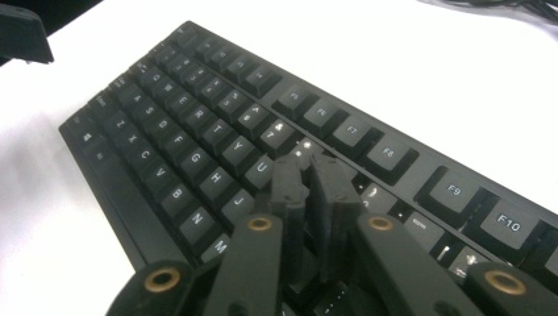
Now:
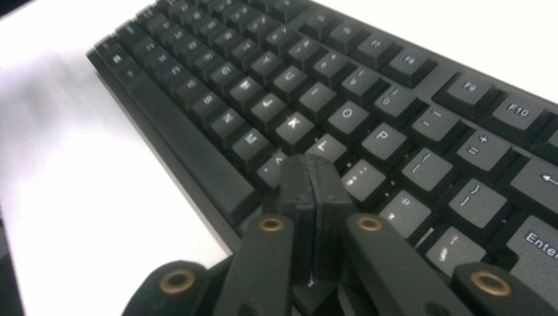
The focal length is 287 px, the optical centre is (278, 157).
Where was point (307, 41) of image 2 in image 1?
[280, 124]
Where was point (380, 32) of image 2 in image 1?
[360, 113]
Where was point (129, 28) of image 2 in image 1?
[101, 100]
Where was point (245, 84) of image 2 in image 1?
[215, 177]
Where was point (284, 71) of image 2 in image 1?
[257, 159]
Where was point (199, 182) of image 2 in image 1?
hidden
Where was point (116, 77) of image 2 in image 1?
[86, 158]
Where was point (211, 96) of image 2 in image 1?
[180, 190]
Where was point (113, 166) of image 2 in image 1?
[84, 260]
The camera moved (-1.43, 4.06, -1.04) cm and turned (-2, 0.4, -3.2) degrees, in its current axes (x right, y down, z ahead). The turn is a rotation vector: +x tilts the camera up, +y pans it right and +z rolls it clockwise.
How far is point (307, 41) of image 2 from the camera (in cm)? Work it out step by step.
Same point in image 1: (280, 124)
Lens distortion: small
With the camera's turn undone = (280, 124) rotated by (2, -0.4, 3.2) degrees = (280, 114)
Disparity in y = 114 - 41 = 73 px
Pixels from centre = 114 - 157 = -43 px
Depth = (focal length * move down - pixels from centre * move ahead) / disparity = (287 * 4.06 - (-43) * (-1.04)) / 73 = (1165.22 - 44.72) / 73 = 1120.5 / 73 = 15.3 cm
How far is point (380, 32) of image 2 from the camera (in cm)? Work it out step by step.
Same point in image 1: (360, 113)
Lens distortion: small
With the camera's turn undone = (360, 113) rotated by (2, -0.4, 3.2) degrees = (361, 107)
Disparity in y = 107 - 32 = 75 px
Pixels from centre = 107 - 157 = -50 px
Depth = (focal length * move down - pixels from centre * move ahead) / disparity = (287 * 4.06 - (-50) * (-1.04)) / 75 = (1165.22 - 52) / 75 = 1113.22 / 75 = 14.8 cm
